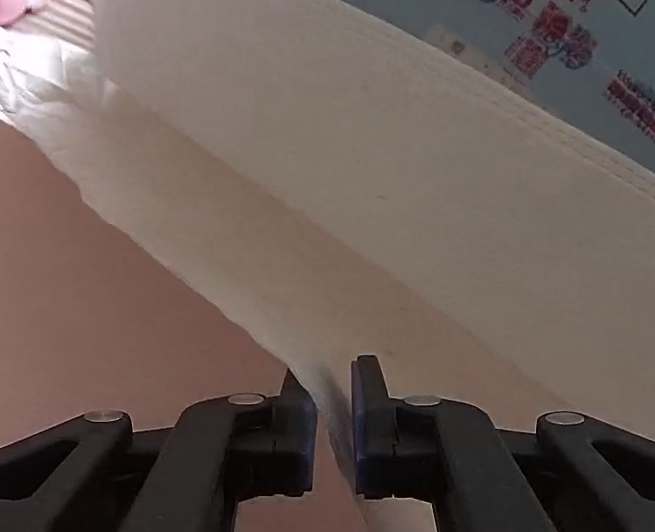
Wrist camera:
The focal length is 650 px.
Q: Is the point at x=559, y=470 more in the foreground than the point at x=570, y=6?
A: Yes
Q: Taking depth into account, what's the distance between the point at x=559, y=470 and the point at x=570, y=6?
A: 414 mm
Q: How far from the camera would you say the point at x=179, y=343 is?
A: 194 mm
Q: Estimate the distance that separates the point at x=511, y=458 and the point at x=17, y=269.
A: 147 mm
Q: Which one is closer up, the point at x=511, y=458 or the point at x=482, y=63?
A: The point at x=511, y=458
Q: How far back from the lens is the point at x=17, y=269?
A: 174 mm
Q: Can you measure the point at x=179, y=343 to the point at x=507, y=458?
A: 130 mm
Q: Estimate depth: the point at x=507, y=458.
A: 85 mm
